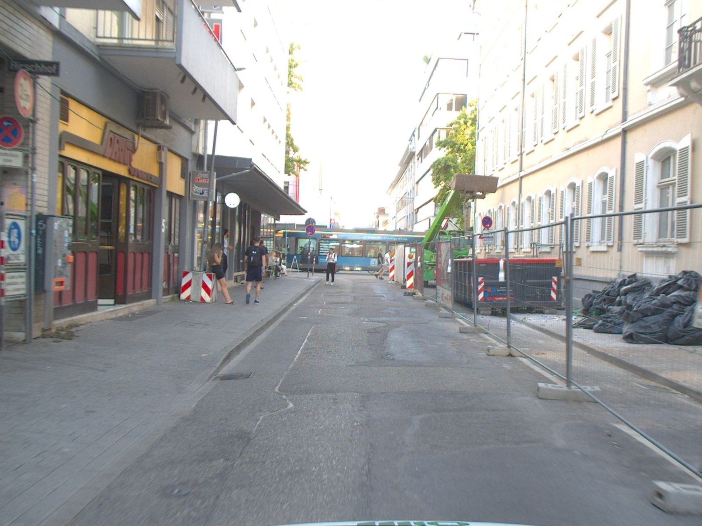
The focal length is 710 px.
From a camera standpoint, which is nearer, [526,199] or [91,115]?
[91,115]

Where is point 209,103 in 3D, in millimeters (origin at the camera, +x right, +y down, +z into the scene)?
(-3166, -3399, 15959)

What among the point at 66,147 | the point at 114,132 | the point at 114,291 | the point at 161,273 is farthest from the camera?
the point at 161,273

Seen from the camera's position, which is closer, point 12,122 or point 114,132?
point 12,122

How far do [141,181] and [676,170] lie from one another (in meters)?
11.9

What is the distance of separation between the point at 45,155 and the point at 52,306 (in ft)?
7.10

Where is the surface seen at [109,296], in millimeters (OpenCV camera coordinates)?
(-4892, 646, 14526)

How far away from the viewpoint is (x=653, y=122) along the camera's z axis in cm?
1684

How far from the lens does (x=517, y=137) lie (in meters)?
30.8

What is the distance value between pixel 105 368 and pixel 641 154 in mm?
13848

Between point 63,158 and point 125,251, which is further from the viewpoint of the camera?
point 125,251

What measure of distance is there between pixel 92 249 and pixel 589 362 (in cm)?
872

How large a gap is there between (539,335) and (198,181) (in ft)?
32.7

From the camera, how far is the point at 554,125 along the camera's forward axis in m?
25.2

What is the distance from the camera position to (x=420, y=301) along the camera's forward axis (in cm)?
2364

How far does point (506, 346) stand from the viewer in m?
11.5

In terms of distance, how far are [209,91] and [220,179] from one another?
366 inches

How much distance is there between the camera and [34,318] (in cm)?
1003

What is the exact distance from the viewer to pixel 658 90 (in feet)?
54.7

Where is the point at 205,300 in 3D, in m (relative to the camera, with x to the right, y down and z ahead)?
(-3.80, 0.95, 18.74)

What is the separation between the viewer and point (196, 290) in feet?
61.4

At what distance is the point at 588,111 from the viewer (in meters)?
21.8

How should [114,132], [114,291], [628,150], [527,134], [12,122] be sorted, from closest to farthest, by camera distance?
[12,122]
[114,132]
[114,291]
[628,150]
[527,134]
